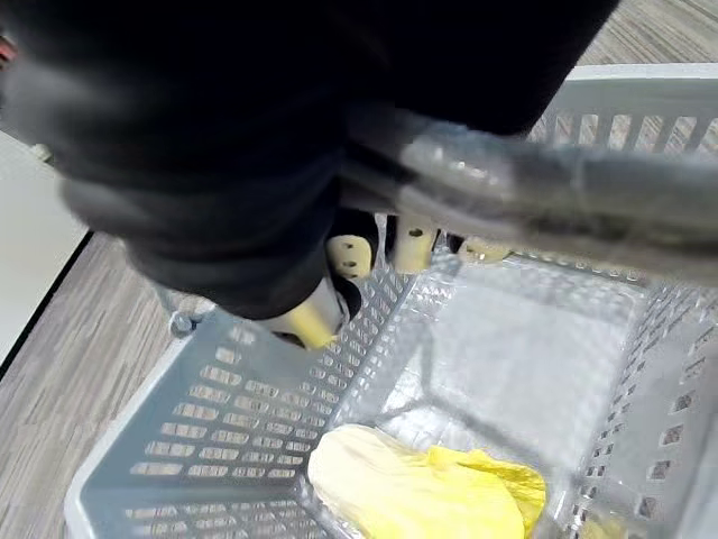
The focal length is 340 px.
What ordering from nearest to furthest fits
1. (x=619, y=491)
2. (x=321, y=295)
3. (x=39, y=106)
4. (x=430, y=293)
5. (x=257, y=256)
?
(x=39, y=106), (x=257, y=256), (x=321, y=295), (x=619, y=491), (x=430, y=293)

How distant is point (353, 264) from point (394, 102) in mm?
49

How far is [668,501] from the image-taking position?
10.6 cm

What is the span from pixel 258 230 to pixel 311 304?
0.104 ft

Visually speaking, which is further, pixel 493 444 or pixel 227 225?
pixel 493 444

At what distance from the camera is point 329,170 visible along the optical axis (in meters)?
0.066

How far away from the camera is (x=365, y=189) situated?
0.243 feet

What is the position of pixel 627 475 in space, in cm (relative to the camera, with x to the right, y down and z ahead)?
(13.2, 9.2, 15.8)

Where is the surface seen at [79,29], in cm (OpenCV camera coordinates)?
(-3.1, -2.9, 3.8)

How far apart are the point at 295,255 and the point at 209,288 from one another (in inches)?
0.73

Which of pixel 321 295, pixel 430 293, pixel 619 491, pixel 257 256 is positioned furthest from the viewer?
pixel 430 293

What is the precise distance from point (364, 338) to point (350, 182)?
0.266 m

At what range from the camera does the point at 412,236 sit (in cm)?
9.5

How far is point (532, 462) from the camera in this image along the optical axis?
10.13 inches

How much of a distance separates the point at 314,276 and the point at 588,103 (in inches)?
8.92

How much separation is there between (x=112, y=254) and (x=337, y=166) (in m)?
2.464

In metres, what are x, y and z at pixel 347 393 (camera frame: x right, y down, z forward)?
(-0.003, 0.110, 0.332)

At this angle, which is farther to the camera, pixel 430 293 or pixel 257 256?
pixel 430 293

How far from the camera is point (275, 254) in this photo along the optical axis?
6.6 cm

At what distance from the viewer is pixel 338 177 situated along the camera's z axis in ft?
0.238

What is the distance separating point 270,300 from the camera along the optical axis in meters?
0.076

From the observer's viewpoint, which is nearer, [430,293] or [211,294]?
[211,294]

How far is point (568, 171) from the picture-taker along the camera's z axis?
5.3 centimetres
